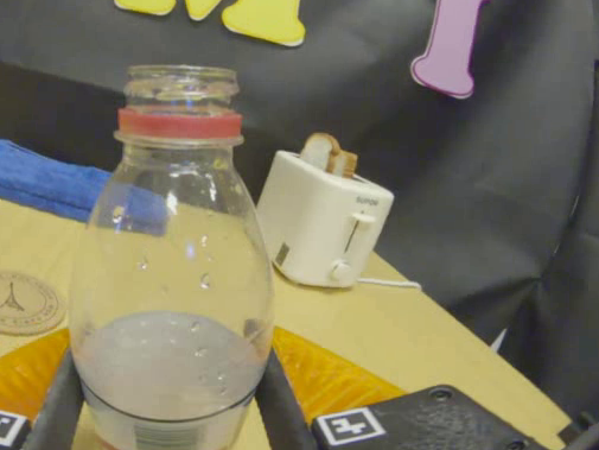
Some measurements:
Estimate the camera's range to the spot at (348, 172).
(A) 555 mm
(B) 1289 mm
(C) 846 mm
A
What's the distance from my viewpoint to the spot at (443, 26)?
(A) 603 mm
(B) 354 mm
A
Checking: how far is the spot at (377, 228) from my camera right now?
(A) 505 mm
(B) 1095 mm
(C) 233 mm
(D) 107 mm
A
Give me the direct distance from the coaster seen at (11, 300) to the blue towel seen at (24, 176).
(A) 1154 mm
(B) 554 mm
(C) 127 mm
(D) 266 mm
D
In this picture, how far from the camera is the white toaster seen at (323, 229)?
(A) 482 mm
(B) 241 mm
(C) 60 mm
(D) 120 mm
A
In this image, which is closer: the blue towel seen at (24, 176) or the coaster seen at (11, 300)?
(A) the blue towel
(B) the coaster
B
